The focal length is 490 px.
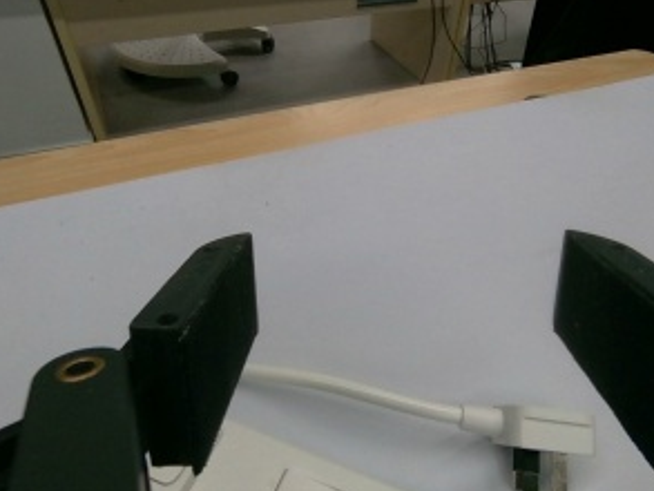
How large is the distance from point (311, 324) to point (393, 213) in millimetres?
109

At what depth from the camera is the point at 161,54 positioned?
5.483 ft

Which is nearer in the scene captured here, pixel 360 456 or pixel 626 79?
pixel 360 456

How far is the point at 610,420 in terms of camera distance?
226 millimetres

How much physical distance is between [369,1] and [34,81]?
3.059 feet

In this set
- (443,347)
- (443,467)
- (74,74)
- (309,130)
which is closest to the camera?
(443,467)

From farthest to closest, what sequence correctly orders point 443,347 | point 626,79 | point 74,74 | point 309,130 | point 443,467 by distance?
point 74,74, point 626,79, point 309,130, point 443,347, point 443,467

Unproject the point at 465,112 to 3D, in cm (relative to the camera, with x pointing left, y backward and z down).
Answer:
(-12.8, -43.7, -12.2)

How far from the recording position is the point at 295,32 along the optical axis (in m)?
2.101

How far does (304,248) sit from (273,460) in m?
0.144

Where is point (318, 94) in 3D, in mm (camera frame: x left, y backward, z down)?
(29, -1695, -529)

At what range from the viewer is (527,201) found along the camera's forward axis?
344 millimetres

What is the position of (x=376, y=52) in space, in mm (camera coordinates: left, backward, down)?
(-205, -1971, -795)

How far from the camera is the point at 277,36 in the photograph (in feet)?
6.770

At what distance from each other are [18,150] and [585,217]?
141.9cm

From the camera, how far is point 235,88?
1.719 metres

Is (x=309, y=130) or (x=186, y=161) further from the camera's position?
(x=309, y=130)

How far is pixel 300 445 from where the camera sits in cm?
21.7

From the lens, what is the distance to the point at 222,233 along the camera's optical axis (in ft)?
1.034

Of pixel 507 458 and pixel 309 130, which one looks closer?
pixel 507 458

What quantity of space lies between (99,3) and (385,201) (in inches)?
46.51

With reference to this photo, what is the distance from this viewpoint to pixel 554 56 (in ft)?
4.635

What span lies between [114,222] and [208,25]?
1.173 meters
